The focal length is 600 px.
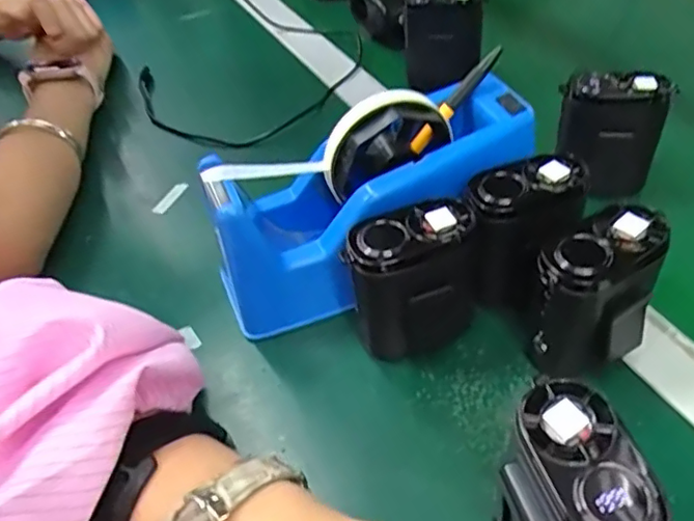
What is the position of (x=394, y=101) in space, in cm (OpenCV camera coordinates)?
(2.7, -8.9, 33.7)

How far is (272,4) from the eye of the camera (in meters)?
0.749

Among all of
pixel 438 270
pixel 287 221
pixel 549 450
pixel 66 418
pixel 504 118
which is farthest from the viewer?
pixel 287 221

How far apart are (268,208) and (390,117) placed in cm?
9.6

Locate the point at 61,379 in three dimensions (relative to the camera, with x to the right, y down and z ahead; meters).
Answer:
(-0.110, 0.046, 0.241)

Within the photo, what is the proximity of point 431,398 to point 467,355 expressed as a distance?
35 millimetres

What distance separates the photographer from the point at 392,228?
301 millimetres

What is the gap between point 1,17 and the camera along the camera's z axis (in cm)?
54.7

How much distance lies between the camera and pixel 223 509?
22.9cm

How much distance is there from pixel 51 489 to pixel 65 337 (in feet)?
0.191

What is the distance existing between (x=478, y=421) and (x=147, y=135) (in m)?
0.387

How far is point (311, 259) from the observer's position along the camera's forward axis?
0.346m

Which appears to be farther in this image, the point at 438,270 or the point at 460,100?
the point at 460,100

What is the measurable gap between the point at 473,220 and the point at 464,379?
91 mm

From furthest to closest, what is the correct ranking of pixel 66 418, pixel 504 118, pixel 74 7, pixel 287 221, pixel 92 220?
pixel 74 7, pixel 92 220, pixel 287 221, pixel 504 118, pixel 66 418

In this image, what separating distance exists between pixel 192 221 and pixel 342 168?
0.699ft

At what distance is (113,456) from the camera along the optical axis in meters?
0.240

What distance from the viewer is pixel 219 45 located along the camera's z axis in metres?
0.707

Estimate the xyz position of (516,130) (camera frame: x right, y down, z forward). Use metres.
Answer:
(0.099, -0.076, 0.348)

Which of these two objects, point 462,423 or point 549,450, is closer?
point 549,450

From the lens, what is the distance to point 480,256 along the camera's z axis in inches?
12.20

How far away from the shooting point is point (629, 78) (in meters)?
0.395

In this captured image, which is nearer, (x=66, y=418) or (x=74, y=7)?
(x=66, y=418)
